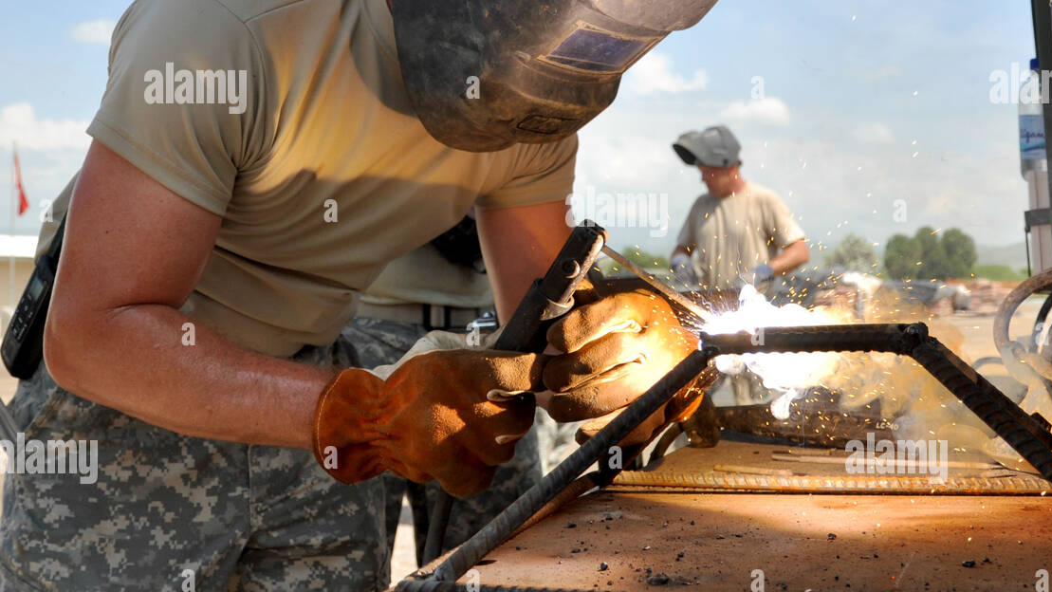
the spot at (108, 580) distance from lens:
1.50 m.
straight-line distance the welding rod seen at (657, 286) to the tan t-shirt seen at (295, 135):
0.44 m.
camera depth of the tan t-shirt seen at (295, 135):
1.41 m.
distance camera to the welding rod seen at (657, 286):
1.60 m.
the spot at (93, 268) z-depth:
1.29 m.
